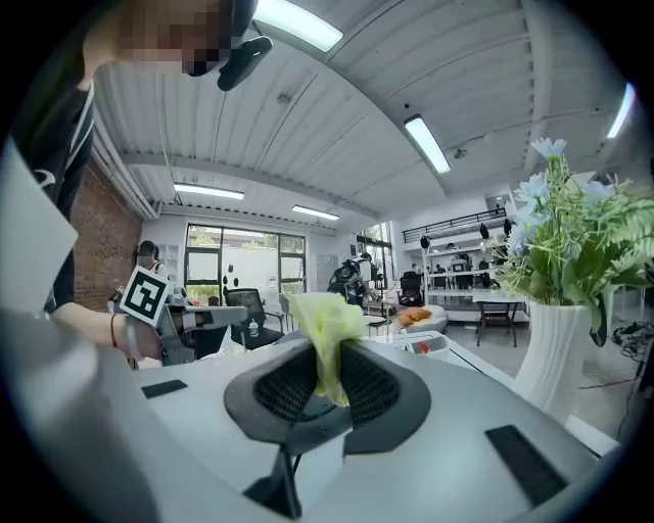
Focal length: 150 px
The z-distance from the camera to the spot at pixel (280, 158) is 80.7 inches.
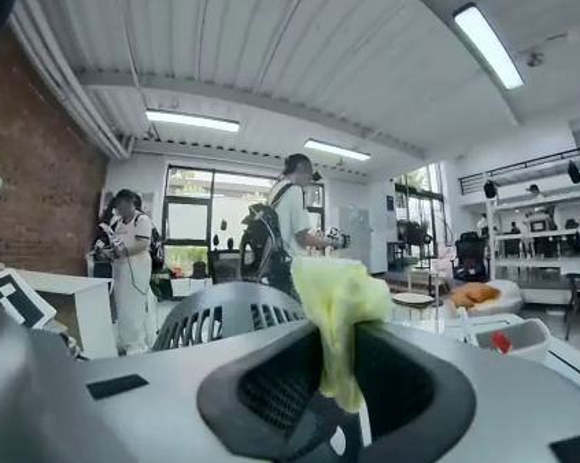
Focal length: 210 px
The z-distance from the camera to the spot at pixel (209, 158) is 157.4 inches.
